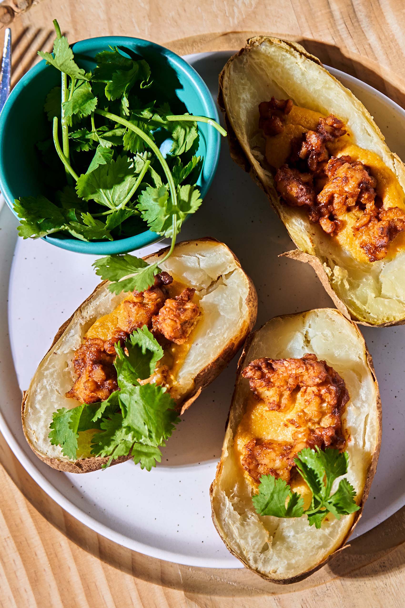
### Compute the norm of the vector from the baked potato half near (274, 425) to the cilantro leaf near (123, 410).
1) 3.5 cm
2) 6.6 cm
2) 6.6 cm

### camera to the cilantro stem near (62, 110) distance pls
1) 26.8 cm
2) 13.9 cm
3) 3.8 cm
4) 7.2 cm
1) 26.8 cm

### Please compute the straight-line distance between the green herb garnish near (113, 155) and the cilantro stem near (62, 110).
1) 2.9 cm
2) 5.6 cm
1) 2.9 cm

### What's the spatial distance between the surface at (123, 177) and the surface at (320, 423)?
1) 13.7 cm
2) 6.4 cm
1) 13.7 cm

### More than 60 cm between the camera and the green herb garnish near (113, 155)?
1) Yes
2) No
2) No

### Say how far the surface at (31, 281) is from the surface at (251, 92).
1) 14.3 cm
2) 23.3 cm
1) 14.3 cm

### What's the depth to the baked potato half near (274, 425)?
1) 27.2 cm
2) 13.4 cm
1) 27.2 cm

